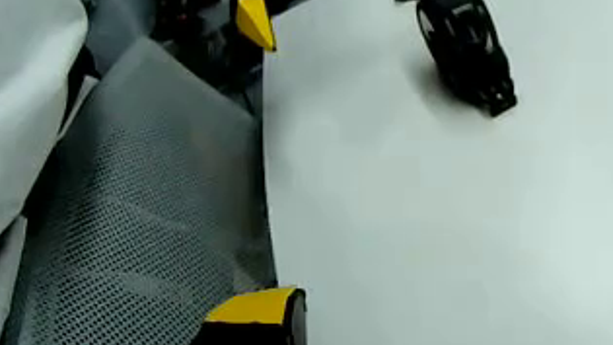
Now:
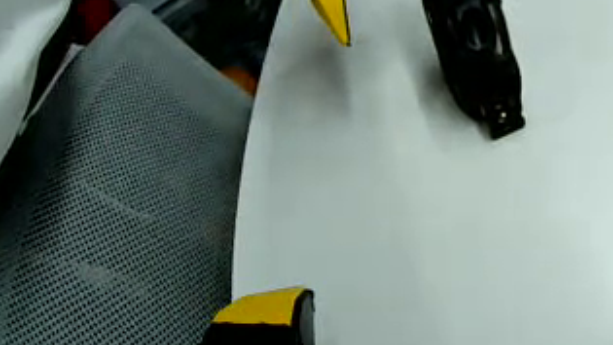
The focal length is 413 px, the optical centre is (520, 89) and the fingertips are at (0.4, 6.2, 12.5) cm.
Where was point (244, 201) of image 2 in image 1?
[272, 209]
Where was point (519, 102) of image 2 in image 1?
[511, 84]
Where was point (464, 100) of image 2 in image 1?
[461, 89]
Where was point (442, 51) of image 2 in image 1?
[437, 52]
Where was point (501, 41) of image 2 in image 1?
[490, 37]
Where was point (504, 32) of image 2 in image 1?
[492, 29]
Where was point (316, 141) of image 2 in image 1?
[330, 145]
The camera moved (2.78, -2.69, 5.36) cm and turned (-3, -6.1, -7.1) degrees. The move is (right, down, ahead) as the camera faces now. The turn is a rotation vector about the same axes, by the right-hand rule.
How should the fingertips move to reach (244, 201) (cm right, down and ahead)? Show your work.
Match in image 1: (272, 209)
Lens distortion: too large to triangulate
Depth by eye: about 24.2 cm
Right of the camera: about -19.9 cm
Down from the camera: about 8.1 cm
From the fingertips = (right, down, depth) - fingertips = (-19.9, 8.1, 24.2) - (0.4, 6.2, 12.5) = (-20.3, 1.9, 11.7) cm
Is that point where the fingertips would close? no
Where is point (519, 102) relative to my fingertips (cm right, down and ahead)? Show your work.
Match in image 1: (511, 84)
Lens distortion: small
With the camera's turn undone = (511, 84) rotated by (3, 6.1, 7.1) degrees = (557, 64)
Disparity in x = 557 - 519 = 38 px
Pixels from centre = 557 - 520 = 37 px
Depth = (focal length * move right - pixels from centre * move ahead) / disparity = (413 * 2.78 - 37 * 5.36) / 38 = (1148.14 - 198.32) / 38 = 949.82 / 38 = 25.0 cm
Right of the camera = (x - centre x) * depth / focal length = (519 - 520) * 25.0 / 413 = -0.1 cm
Down from the camera = (y - centre y) * depth / focal length = (102 - 89) * 25.0 / 413 = 0.8 cm
From the fingertips = (right, down, depth) - fingertips = (-0.1, 0.8, 25.0) - (0.4, 6.2, 12.5) = (-0.5, -5.4, 12.5) cm
Is that point where the fingertips would close? no
